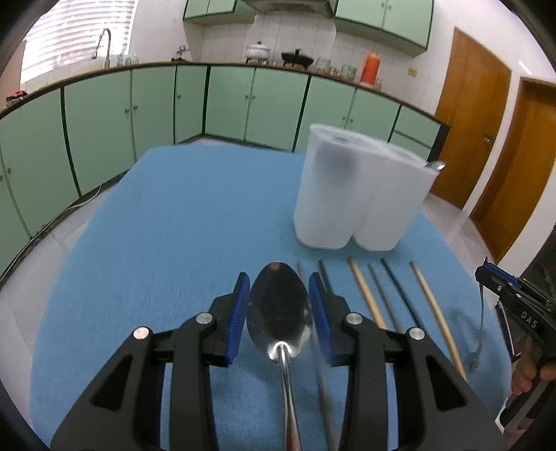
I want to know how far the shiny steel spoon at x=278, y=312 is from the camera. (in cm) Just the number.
9.9

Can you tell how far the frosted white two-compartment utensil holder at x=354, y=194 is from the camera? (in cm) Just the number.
19.3

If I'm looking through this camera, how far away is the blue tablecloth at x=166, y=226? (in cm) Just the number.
22.0

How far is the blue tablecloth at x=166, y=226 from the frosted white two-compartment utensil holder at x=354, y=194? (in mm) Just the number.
203

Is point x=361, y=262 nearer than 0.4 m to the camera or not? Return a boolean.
True

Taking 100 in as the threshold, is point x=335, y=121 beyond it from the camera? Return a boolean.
False

